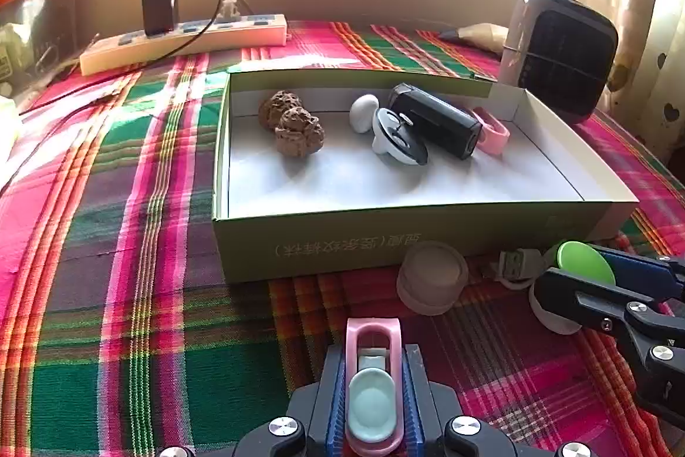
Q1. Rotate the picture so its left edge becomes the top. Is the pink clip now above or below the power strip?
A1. below

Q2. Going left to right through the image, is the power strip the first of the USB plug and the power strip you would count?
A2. yes

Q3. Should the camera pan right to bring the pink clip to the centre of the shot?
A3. yes

